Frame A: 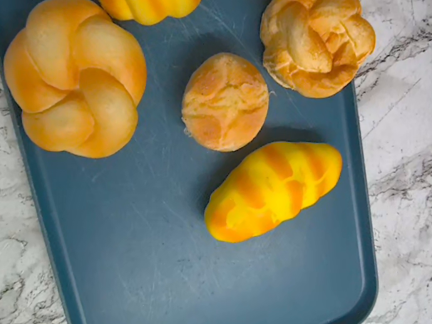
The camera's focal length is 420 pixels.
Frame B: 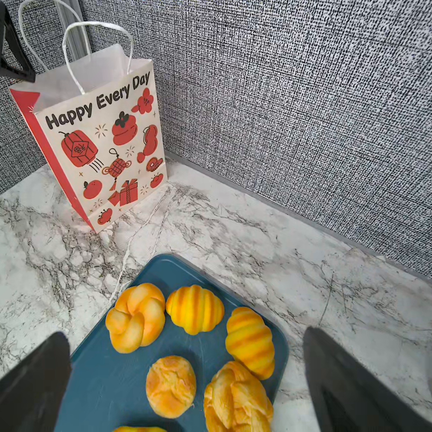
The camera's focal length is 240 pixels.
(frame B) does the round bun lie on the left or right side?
left

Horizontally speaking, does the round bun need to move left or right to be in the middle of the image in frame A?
left

